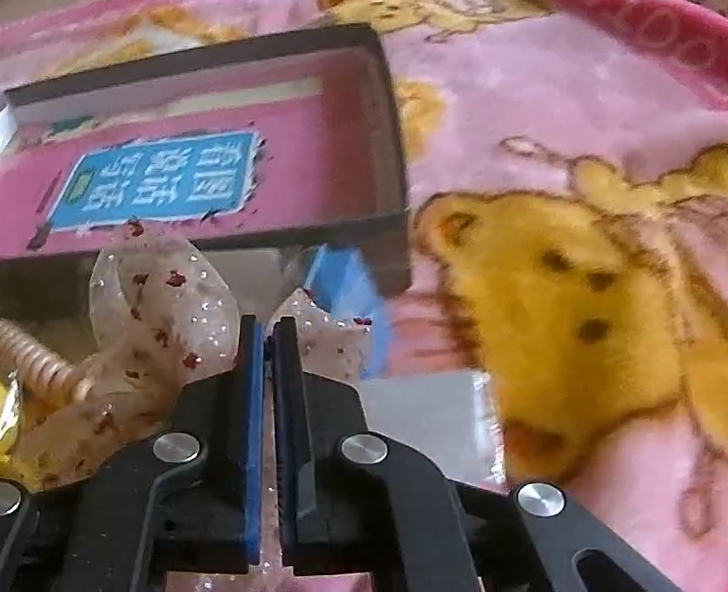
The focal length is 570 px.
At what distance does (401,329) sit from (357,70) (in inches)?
9.33

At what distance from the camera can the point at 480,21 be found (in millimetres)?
451

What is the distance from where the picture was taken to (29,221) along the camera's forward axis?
11.78 inches

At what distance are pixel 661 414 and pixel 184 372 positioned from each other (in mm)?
148

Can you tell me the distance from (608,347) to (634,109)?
20.0 centimetres

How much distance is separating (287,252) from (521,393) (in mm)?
98

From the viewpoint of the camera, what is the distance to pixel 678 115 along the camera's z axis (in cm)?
30.5

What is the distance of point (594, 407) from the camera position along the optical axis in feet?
0.59

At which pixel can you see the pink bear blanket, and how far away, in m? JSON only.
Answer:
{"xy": [690, 253], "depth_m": 0.230}

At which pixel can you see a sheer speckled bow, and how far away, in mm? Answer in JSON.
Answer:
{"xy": [161, 318], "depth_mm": 143}

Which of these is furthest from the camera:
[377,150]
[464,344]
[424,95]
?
[424,95]

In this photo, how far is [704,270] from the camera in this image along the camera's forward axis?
0.22 metres

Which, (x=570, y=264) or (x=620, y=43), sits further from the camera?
(x=620, y=43)

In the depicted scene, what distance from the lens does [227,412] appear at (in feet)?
0.30

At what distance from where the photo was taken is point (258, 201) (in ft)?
0.95

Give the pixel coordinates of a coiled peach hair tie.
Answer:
(35,364)

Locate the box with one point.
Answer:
[388,141]

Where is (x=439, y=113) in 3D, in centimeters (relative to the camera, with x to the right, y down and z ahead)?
(4.8, -10.9, 33.5)

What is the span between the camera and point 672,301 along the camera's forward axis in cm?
20.3

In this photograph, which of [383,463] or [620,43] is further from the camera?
[620,43]

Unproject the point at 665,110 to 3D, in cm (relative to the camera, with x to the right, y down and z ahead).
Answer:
(19.6, -10.6, 31.2)
